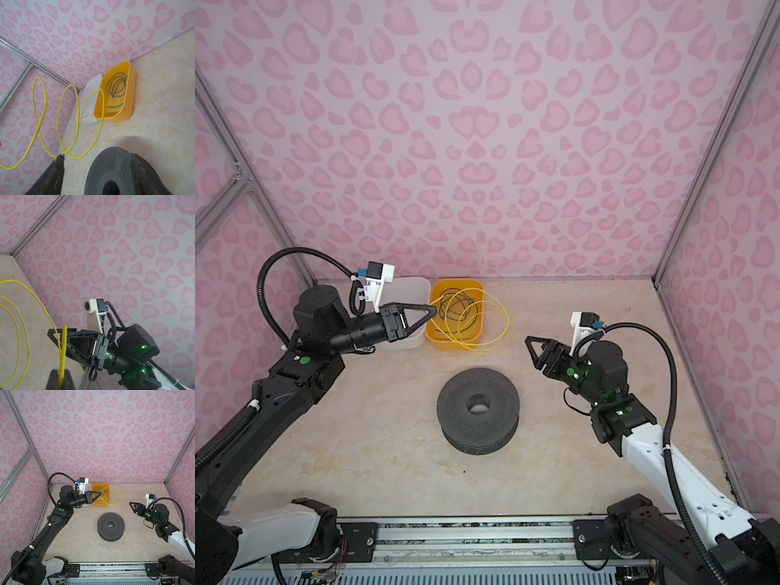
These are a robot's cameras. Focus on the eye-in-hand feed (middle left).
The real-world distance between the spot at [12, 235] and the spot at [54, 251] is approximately 227 mm.
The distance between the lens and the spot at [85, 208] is 738 mm.
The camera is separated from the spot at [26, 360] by 488 mm.
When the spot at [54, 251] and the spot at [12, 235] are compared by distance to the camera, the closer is the spot at [12, 235].
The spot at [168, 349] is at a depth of 802 mm.
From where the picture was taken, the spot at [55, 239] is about 776 mm away.
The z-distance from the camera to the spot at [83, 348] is 323 mm.
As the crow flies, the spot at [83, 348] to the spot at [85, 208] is 645 mm.
